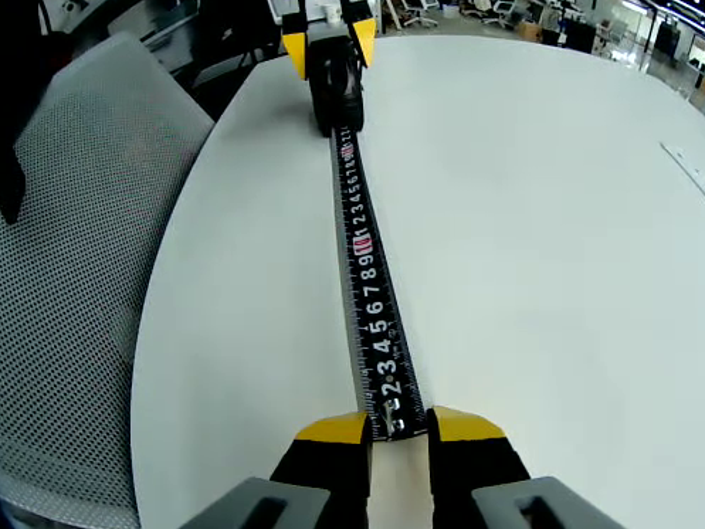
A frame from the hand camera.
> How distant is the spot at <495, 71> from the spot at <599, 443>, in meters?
I get 0.453 m.
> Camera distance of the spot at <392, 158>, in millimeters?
Somewhere near 229 mm.
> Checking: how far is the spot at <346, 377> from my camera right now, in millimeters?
Maybe 138 mm.
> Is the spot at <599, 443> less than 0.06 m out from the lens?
Nope.
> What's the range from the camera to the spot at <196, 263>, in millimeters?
199 mm or so.
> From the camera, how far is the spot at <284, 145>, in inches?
Close to 10.6 in.
